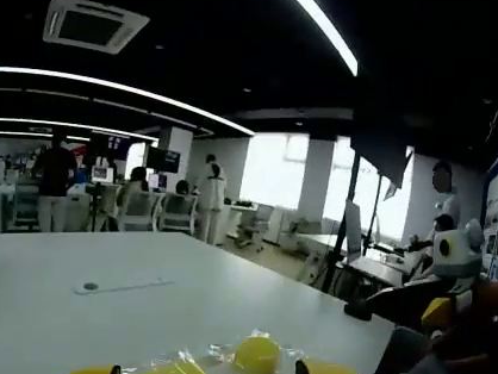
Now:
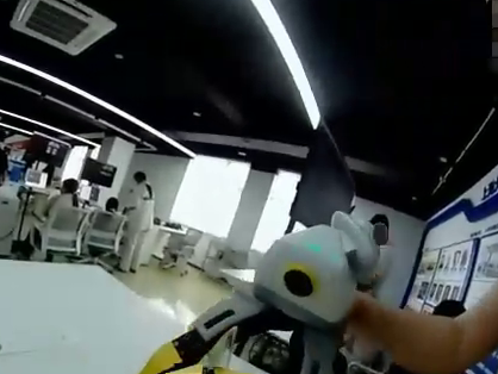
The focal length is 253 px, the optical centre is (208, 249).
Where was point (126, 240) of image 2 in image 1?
[200, 221]
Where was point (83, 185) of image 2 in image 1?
[150, 173]
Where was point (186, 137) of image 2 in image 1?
[241, 116]
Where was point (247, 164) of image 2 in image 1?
[306, 135]
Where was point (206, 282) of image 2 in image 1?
[283, 256]
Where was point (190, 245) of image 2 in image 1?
[263, 221]
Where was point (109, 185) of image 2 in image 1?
[175, 170]
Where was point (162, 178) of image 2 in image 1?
[225, 160]
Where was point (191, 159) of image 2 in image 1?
[251, 137]
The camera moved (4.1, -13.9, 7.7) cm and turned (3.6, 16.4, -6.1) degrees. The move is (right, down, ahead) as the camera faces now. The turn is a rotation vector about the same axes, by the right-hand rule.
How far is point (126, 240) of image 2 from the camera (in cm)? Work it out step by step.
Same point in image 1: (200, 221)
Lens distortion: small
Without the rotation = (200, 221) rotated by (-3.6, -16.4, 6.1) degrees = (128, 231)
Parallax in y = 231 − 240 = -9 px, too small to triangulate
Depth ≈ 384.7 cm
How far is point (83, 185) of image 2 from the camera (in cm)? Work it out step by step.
Same point in image 1: (150, 173)
Lens distortion: too large to triangulate
Depth ≈ 358.0 cm
